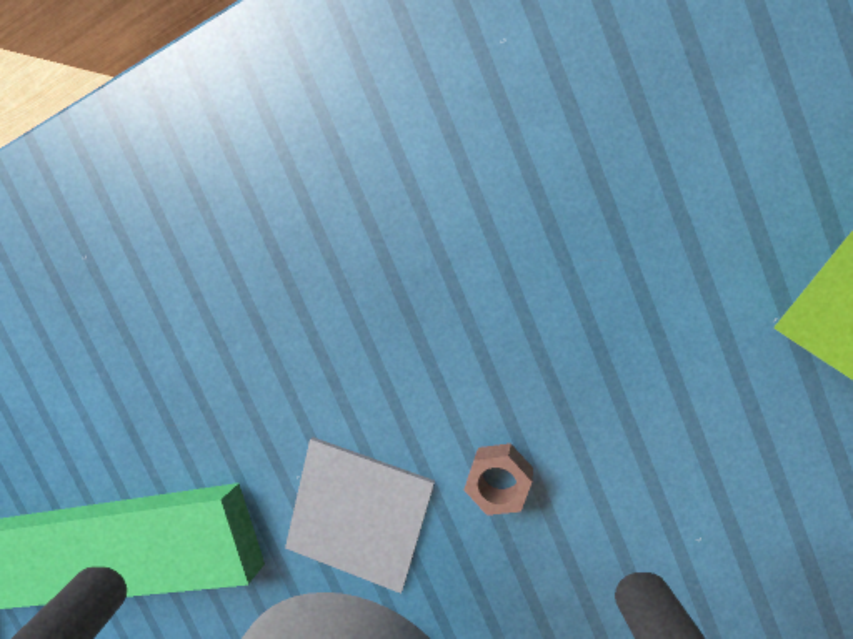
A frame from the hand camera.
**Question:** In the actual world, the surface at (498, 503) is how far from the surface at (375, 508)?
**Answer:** 46 millimetres.

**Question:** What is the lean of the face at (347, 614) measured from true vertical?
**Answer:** 1°.

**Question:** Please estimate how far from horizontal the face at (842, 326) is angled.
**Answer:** 90°.

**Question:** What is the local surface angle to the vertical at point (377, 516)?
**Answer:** 90°.

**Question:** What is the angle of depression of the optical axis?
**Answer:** 72°.

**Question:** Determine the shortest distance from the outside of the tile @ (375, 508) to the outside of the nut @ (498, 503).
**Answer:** 12 millimetres.

